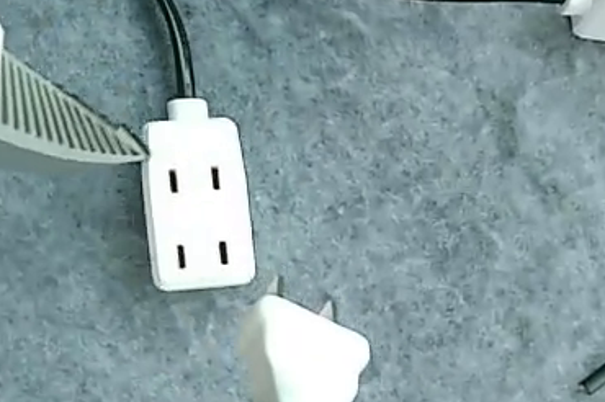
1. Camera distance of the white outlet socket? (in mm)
224mm
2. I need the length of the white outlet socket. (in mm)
59mm
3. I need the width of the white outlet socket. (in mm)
30mm
